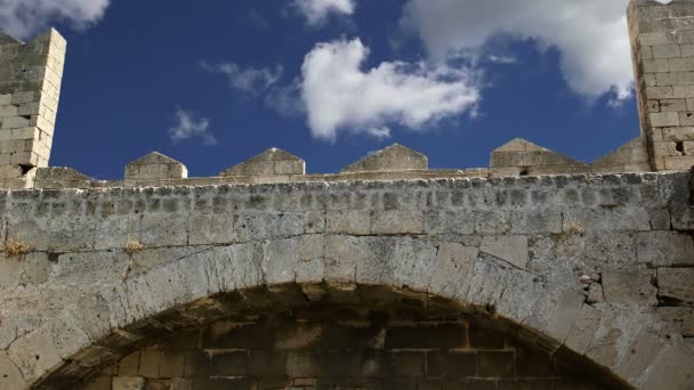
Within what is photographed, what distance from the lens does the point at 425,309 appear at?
6.17m

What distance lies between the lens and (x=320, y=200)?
5.80 metres

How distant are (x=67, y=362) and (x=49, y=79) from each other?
718 cm

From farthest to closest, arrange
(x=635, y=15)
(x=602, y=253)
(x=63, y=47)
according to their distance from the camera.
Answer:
(x=63, y=47) > (x=635, y=15) > (x=602, y=253)

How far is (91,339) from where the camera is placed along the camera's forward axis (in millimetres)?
5730

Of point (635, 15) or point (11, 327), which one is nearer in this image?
point (11, 327)

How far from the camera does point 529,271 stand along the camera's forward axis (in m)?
5.43

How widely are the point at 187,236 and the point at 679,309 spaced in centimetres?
369

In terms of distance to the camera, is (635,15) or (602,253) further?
(635,15)

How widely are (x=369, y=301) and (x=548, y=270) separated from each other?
150cm

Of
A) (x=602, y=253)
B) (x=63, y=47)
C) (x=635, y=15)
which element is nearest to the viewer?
(x=602, y=253)

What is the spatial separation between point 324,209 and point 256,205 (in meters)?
0.55

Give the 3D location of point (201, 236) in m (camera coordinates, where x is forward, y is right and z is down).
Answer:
(5.87, -1.15, 0.33)

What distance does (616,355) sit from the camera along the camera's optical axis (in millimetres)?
5121

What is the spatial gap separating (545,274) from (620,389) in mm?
1099

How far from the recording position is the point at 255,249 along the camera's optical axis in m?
5.73

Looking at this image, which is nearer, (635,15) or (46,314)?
(46,314)

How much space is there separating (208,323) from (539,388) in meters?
2.83

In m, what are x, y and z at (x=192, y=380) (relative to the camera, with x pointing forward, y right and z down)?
(6.41, -1.33, 1.59)

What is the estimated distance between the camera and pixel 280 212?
19.1ft

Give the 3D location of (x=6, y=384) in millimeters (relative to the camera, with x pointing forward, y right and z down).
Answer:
(5719, -2612, 1457)

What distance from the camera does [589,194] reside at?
559 cm

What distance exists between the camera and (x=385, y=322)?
637cm
